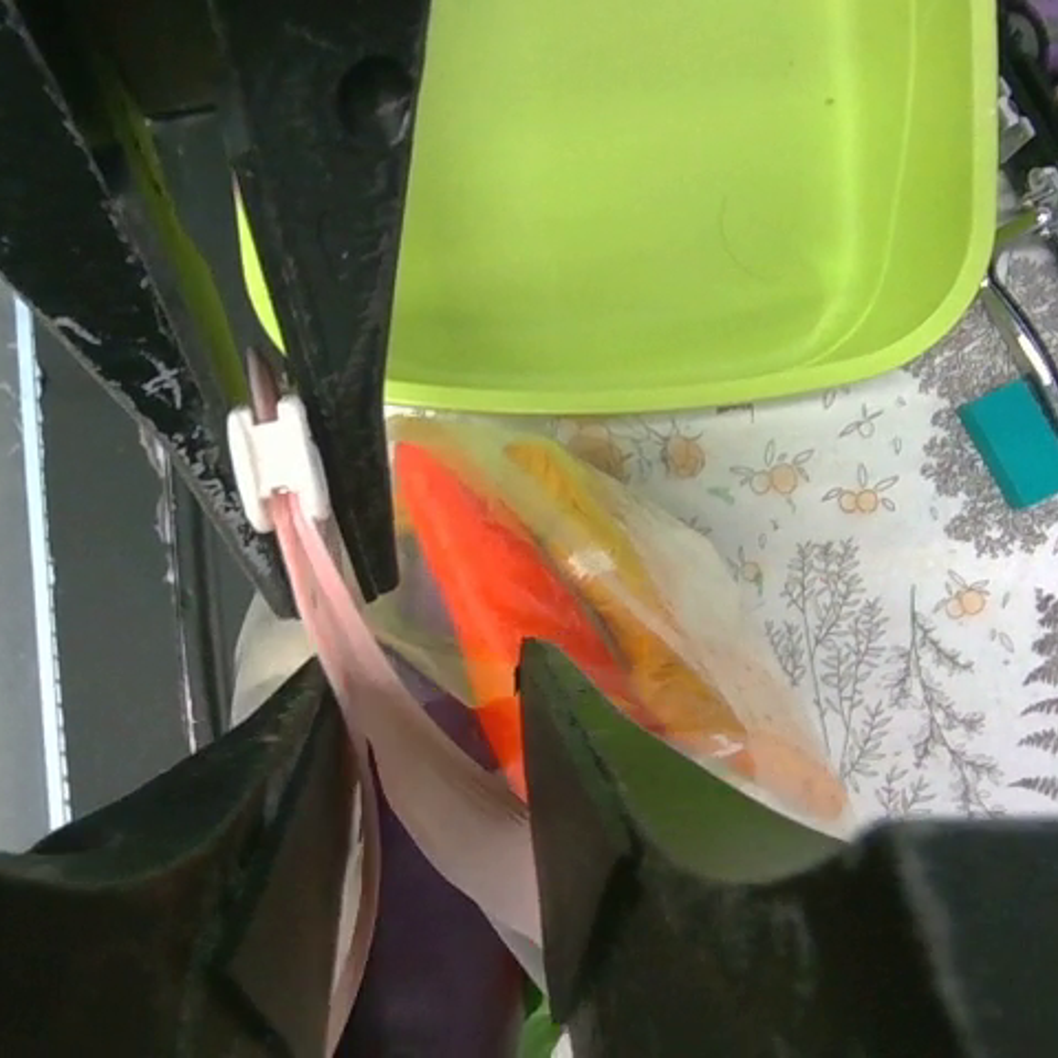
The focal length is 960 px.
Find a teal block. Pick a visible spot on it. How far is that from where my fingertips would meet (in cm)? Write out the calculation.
Where the fingertips would meet: at (440, 657), depth ≈ 14.9 cm
Teal block: at (1003, 419), depth ≈ 39.7 cm
Ahead = object depth − fingertip depth = 39.7 − 14.9 = 24.8 cm
Right of the fingertips ≈ 23.5 cm
Down from the fingertips ≈ -6.9 cm
Straight-line distance = √(ahead² + right² + down²) = √(24.8² + 23.5² + (-6.9)²) = 34.9 cm
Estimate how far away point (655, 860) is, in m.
0.068
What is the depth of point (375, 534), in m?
0.135
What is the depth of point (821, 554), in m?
0.412
